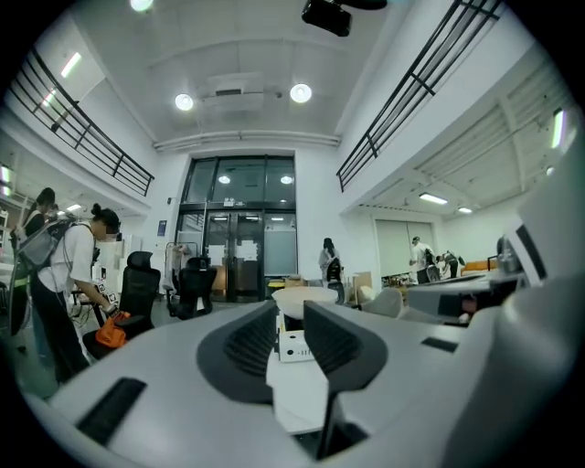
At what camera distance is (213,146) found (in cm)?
356.1

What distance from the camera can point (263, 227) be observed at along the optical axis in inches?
140.78

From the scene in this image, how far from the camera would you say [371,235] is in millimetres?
3565

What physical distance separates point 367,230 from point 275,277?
9.235 ft

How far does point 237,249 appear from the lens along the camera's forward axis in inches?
133.68

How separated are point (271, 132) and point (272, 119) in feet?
2.29

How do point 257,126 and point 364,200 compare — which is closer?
point 364,200

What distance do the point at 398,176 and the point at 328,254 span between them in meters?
1.77

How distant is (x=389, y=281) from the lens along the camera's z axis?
3.37 metres

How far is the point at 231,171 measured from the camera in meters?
3.90

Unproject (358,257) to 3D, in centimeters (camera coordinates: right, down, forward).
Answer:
(179.8, 62.1, 340.8)

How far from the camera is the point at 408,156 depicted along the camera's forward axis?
1398 millimetres

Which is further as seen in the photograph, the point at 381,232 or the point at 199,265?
the point at 381,232

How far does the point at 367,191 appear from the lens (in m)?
2.41

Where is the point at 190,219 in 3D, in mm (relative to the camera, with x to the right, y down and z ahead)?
(-2878, -406, 3458)

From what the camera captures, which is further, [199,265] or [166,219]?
[166,219]

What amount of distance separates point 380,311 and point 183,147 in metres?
5.82
